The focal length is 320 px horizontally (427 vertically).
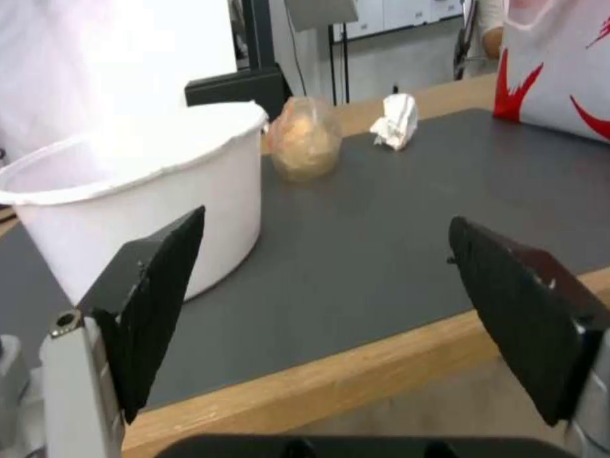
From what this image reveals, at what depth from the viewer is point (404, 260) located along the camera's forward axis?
266 mm

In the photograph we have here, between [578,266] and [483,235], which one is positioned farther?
[578,266]

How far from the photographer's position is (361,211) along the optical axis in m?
0.34

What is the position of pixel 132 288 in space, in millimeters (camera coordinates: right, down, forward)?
(-44, 11, 81)

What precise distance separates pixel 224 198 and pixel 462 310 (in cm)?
17.6

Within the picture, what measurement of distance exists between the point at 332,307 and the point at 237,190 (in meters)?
0.10

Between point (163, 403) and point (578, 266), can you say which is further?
point (578, 266)

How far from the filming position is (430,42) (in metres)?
3.40

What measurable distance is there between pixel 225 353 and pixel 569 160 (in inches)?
16.51

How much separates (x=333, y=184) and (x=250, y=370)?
24.7 cm

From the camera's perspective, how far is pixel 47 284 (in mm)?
295

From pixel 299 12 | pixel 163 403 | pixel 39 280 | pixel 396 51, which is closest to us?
pixel 163 403

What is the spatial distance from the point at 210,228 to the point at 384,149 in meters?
0.33

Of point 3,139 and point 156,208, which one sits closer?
point 156,208

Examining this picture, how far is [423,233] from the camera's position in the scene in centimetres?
29.2

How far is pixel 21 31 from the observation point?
0.66 m

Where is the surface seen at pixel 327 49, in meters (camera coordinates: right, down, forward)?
(0.208, -1.283, 3.027)

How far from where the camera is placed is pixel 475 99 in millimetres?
671

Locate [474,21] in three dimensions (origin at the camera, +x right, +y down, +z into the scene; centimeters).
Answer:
(118.8, -109.4, 224.0)

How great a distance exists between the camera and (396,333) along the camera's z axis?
0.20 metres

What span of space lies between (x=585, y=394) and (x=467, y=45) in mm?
2684

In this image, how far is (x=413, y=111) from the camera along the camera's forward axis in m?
0.47

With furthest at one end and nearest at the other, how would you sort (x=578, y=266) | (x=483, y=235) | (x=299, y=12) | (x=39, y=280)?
1. (x=299, y=12)
2. (x=39, y=280)
3. (x=578, y=266)
4. (x=483, y=235)
